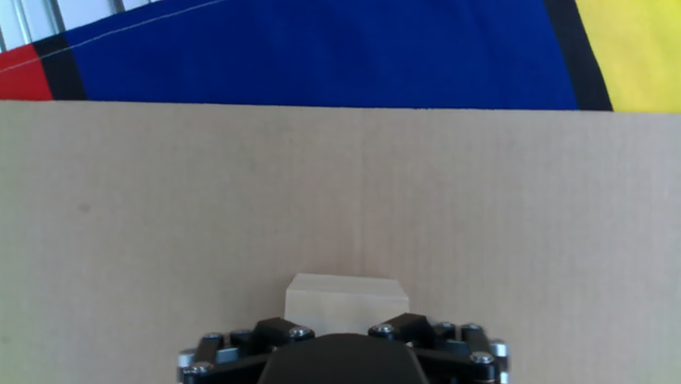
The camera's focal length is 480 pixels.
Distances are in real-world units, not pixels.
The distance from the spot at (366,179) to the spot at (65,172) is 18.4 cm.
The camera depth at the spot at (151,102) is 30.1 cm.
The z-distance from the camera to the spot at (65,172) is 29.8 cm.
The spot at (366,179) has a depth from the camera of 29.5 cm.
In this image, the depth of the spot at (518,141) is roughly 29.4 cm.
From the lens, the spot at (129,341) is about 29.4 cm away.
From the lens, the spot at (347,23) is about 30.0 cm away.
